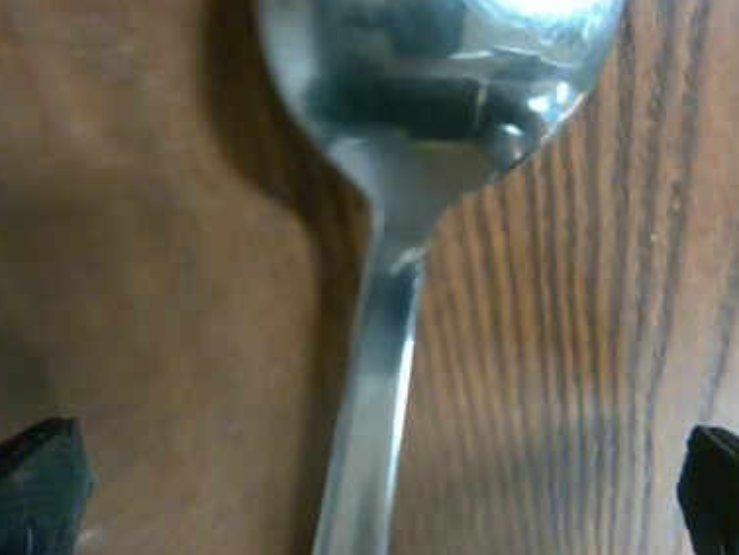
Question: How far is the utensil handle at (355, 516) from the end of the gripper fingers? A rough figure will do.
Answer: around 2 centimeters

